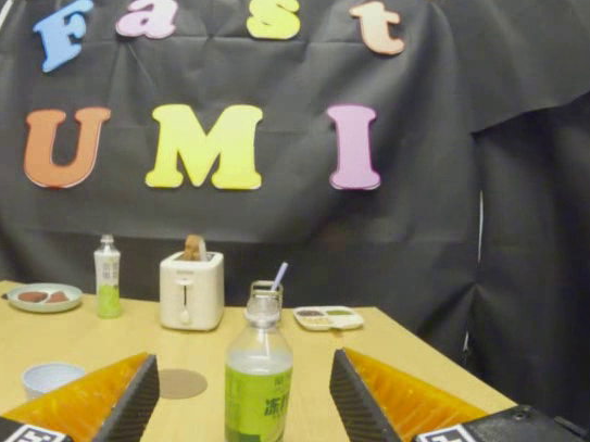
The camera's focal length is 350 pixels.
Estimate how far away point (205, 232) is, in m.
1.00
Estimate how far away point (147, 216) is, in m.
1.00
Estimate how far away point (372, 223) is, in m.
1.00
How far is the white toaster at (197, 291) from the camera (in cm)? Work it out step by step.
Actual size ~ 13.3 cm
Opposite edges: (160, 291), (223, 291)
Size in pixels = 223 - 160 = 63 px
Distance = focal length * actual size / size in pixels = 350 * 13.3 / 63 = 73.9 cm
